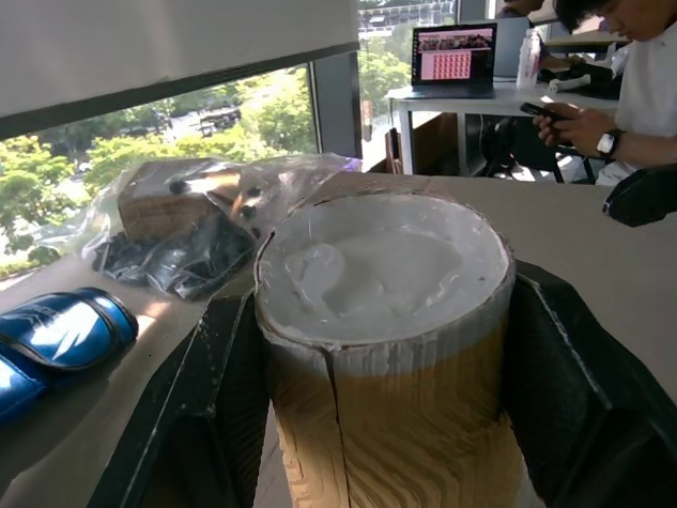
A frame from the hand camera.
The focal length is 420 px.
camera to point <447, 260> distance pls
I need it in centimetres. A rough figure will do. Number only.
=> 8
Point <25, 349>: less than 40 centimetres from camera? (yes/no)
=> yes
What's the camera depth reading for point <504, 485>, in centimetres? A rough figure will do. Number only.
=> 8
